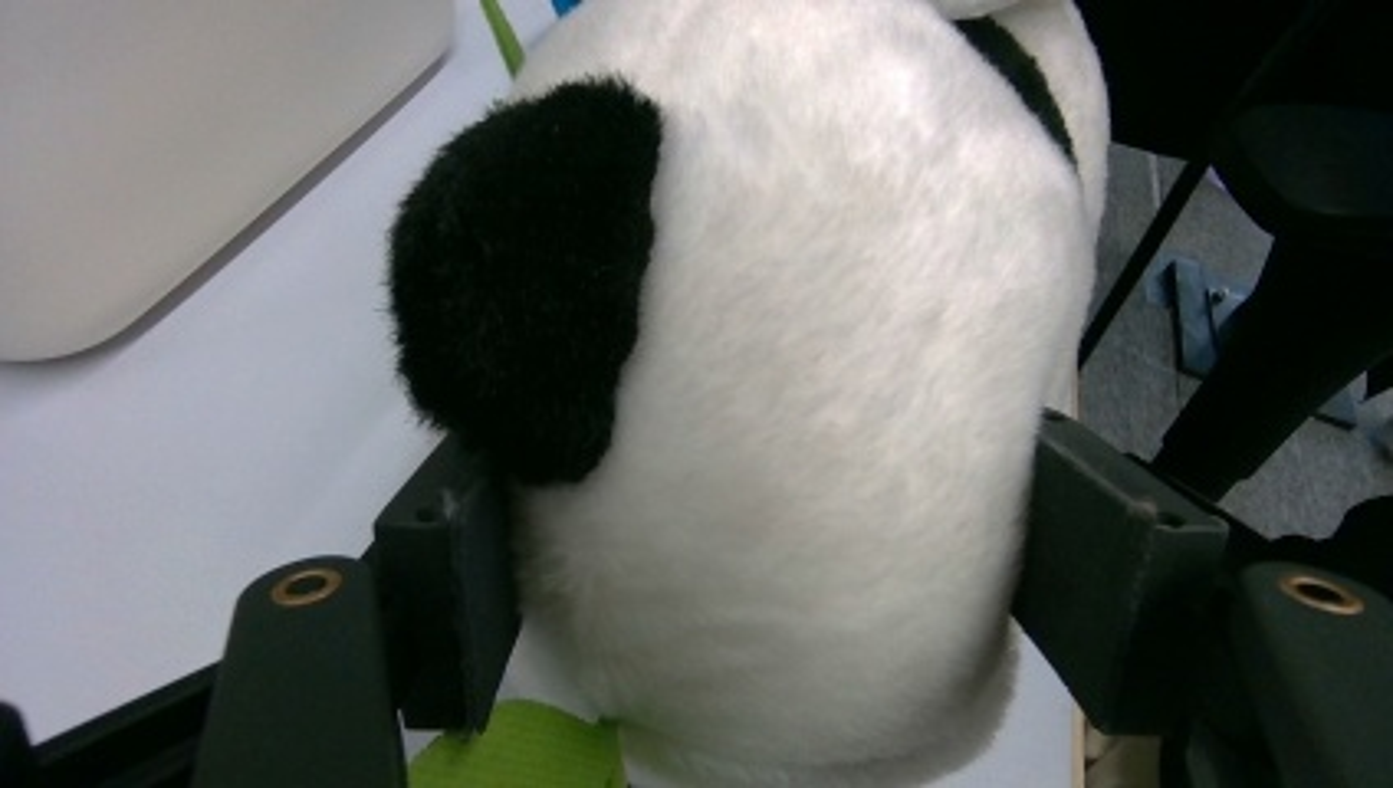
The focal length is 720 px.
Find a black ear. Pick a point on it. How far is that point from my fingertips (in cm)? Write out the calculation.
Where the fingertips would meet: at (757, 441), depth: about 11.4 cm
Black ear: at (524, 221), depth: about 6.0 cm
Forward = object depth - fingertip depth = 6.0 - 11.4 = -5.4 cm
Right of the fingertips: about -2.4 cm
Down from the fingertips: about -2.2 cm
Distance = sqrt(forward^2 + right^2 + down^2) = sqrt((-5.4)^2 + (-2.4)^2 + (-2.2)^2) = 6.3 cm
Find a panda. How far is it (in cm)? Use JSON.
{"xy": [740, 267], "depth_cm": 6.3}
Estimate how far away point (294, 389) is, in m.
0.229
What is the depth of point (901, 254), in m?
0.065
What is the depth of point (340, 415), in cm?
22.6
